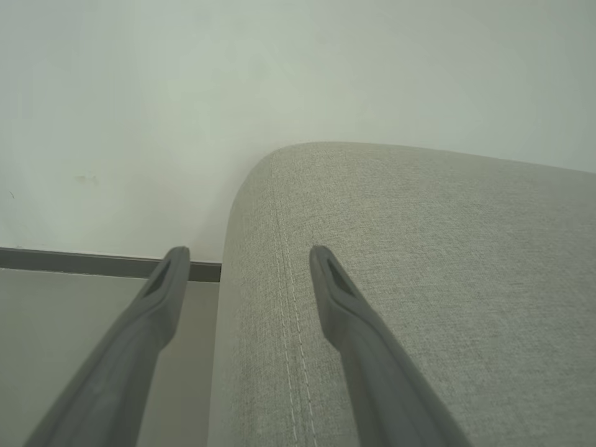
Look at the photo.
Query: I need to know which of point (428, 85) and point (308, 149) is farther from the camera. Answer in a sentence.
Result: As for point (428, 85) and point (308, 149), the farther away is point (428, 85).
Query: Estimate how far from the lens point (130, 131) is. (in inches) Answer in a sentence.
Result: From where the picture was taken, point (130, 131) is about 15.8 inches away.
Query: please estimate depth for point (23, 95)
(in inches) Answer in a sentence.
Result: The distance between the camera and point (23, 95) comes out to 14.0 inches.
Query: I'm trying to figure out if point (515, 374) or point (193, 20) is closer to the camera. Which? Answer in a sentence.
Result: Of point (515, 374) and point (193, 20), nearest the camera position is point (515, 374).
Query: From this vantage point, how far off is point (467, 426) (inches)? Tell me briefly.
Result: The distance between the lens and point (467, 426) is 4.5 inches.
Query: How far is point (193, 20) away from point (130, 131) (inches)? Answer in a sentence.
Result: The vector from point (193, 20) to point (130, 131) has a length of 6.4 inches.
